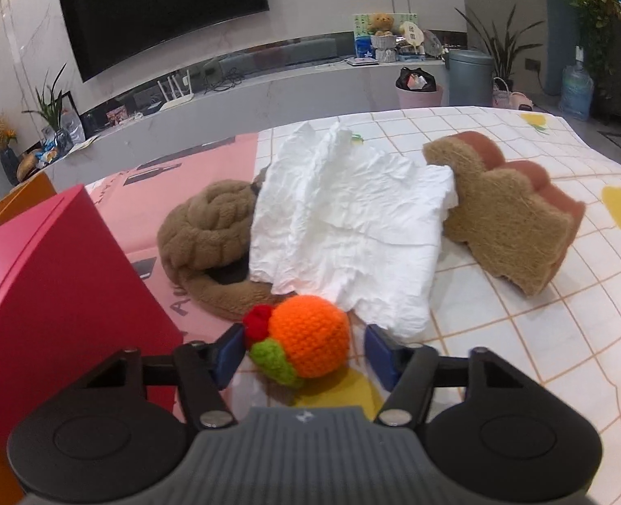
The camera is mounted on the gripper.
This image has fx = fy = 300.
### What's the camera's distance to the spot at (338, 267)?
roughly 172 millimeters

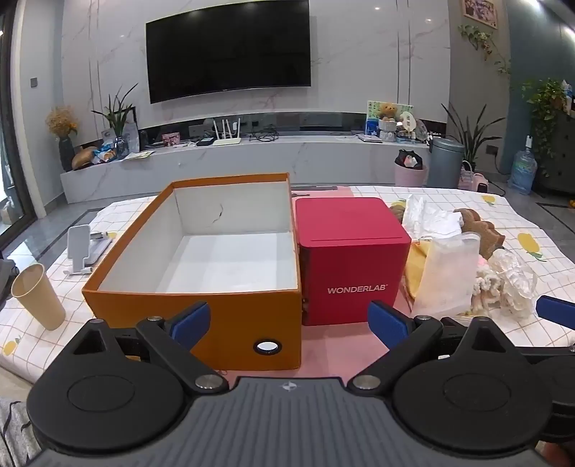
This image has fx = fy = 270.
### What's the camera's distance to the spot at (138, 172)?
roughly 1770 millimeters

